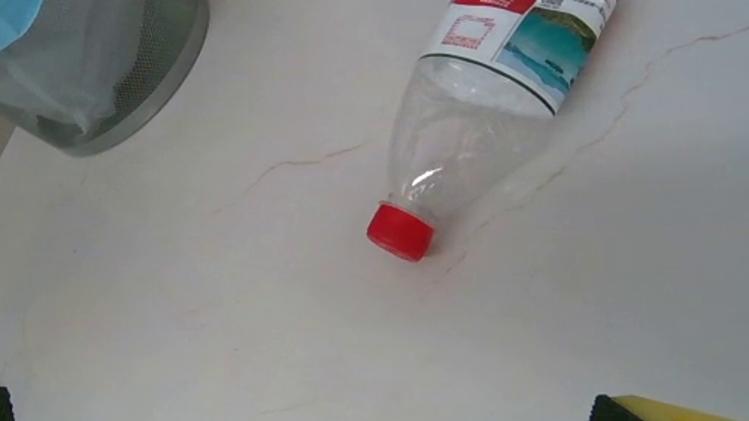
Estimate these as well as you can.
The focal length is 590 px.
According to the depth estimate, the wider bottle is 0.29 metres from the camera.
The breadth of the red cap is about 0.02 metres.
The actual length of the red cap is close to 0.03 metres.
